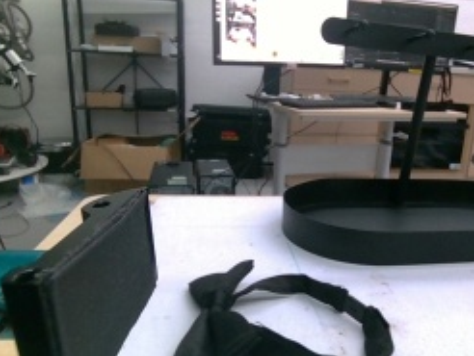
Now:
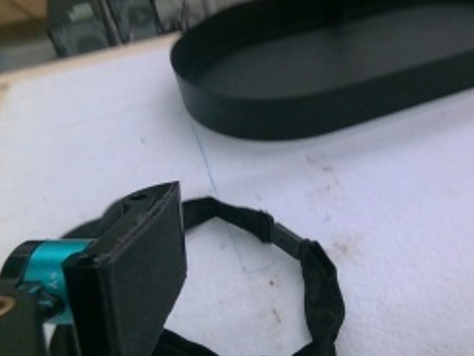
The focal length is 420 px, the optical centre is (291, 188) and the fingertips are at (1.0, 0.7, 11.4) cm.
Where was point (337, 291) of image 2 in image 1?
[389, 337]
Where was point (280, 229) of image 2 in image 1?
[352, 299]
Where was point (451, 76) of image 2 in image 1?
out of view
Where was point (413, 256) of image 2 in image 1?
[444, 340]
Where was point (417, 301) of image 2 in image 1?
out of view
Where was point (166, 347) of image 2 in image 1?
[269, 341]
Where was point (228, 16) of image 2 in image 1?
[325, 184]
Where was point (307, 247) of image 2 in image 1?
[370, 310]
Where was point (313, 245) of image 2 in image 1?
[375, 309]
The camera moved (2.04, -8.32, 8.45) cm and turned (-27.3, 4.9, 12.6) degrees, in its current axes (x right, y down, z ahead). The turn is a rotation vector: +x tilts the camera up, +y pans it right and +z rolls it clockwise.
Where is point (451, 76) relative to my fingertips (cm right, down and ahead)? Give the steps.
Match in image 1: out of view, so can't triangulate
Depth ≈ 25.6 cm
Right of the camera = (x − centre x) × depth / focal length = (451 − 291) × 25.6 / 420 = 9.8 cm
Down from the camera = (y − centre y) × depth / focal length = (76 − 188) × 25.6 / 420 = -6.8 cm
Offset = (right, down, depth) − fingertips = (9.8, -6.8, 25.6) − (1.0, 0.7, 11.4) = (8.8, -7.5, 14.2) cm
Would the fingertips close on that exact spot? no
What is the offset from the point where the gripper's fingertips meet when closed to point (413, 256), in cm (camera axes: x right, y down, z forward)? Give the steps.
Match in image 1: (444, 340)
Lens distortion: small
Corrected for the turn = (444, 340) rotated by (27.3, -4.9, -12.6) degrees = (406, 103)
Shift in y = 103 − 256 = -153 px
Pixels from centre = 103 − 188 = -85 px
Depth = (focal length × move down − pixels from centre × move ahead) / shift = (420 × (-8.32) − (-85) × 8.45) / (-153) = (-3494.4 − (-718.25)) / (-153) = -2776.15 / (-153) = 18.1 cm
Right of the camera = (x − centre x) × depth / focal length = (413 − 291) × 18.1 / 420 = 5.3 cm
Down from the camera = (y − centre y) × depth / focal length = (256 − 188) × 18.1 / 420 = 2.9 cm
Offset = (right, down, depth) − fingertips = (5.3, 2.9, 18.1) − (1.0, 0.7, 11.4) = (4.3, 2.2, 6.7) cm
Would the fingertips close on that exact spot? no
